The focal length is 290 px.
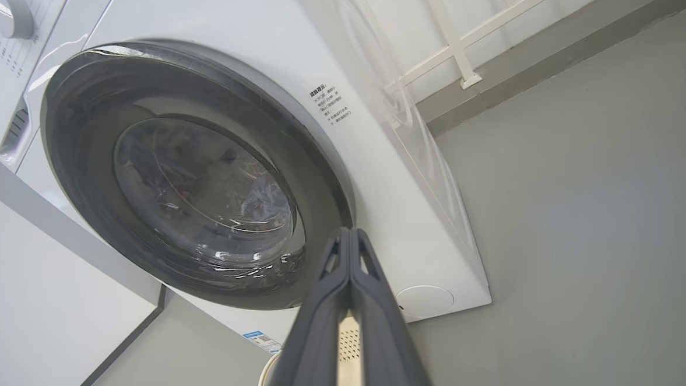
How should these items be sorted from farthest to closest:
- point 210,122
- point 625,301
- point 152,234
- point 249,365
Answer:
point 249,365 → point 152,234 → point 625,301 → point 210,122

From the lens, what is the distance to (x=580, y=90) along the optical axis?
2.526 feet

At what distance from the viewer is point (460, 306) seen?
19.33 inches

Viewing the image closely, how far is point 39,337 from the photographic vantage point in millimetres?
1294

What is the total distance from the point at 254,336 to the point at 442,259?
50.7 cm

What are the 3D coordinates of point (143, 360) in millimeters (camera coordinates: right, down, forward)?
(-871, 733, 1210)

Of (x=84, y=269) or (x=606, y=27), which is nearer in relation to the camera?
(x=606, y=27)

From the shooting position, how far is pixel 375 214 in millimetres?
400

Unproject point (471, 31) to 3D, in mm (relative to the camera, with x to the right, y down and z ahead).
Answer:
(424, -530, 915)

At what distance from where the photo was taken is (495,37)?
0.98 meters

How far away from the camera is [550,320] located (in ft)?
1.41

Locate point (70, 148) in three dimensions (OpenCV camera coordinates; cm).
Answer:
(-37.6, -6.1, 37.5)

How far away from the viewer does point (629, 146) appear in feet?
1.84

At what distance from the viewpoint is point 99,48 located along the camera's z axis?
0.28m

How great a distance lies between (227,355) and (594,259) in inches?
37.78

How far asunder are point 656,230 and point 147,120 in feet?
2.53

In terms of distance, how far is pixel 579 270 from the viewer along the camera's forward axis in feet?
1.50

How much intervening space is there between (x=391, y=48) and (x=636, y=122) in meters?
0.71

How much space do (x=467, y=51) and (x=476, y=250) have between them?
798 mm

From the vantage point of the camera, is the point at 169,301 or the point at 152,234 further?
the point at 169,301

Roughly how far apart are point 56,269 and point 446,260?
1.74 m

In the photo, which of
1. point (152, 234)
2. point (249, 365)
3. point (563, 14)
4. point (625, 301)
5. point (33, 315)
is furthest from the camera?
point (33, 315)

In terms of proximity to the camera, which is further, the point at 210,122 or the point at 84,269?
the point at 84,269
